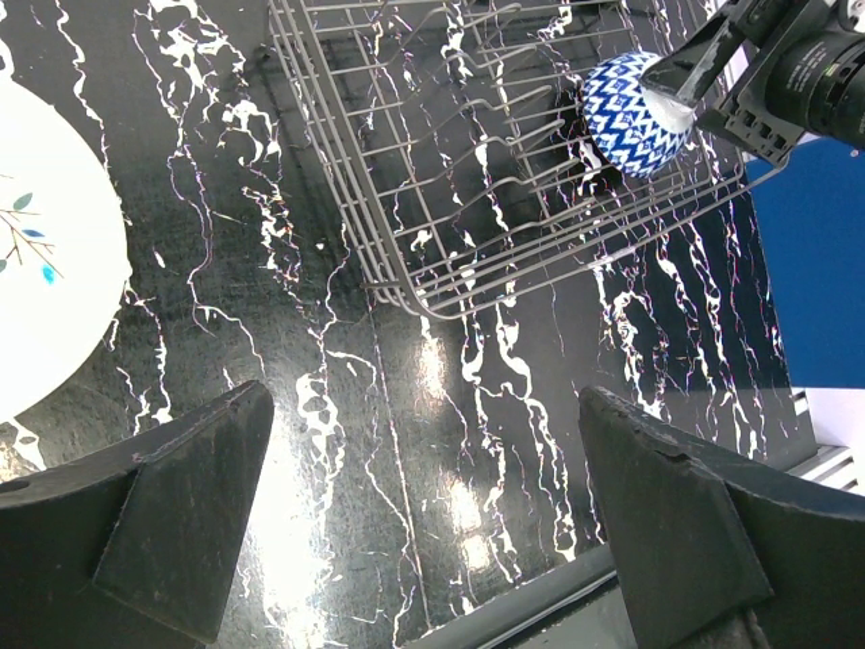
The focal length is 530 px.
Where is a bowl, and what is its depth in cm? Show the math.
Location: (638, 127)
Edge pixels: (604, 63), (666, 163)
Apparent span = √((666 - 604)² + (163 - 63)²) = 118 px
Real span ≈ 10.5 cm
Depth = focal length · real span / apparent span = 530 · 10.5 / 118 = 47.2 cm
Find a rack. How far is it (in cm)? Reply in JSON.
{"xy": [479, 196], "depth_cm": 43.7}
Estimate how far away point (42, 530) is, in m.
0.06
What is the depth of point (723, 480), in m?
0.08
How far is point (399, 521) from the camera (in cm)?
37.7
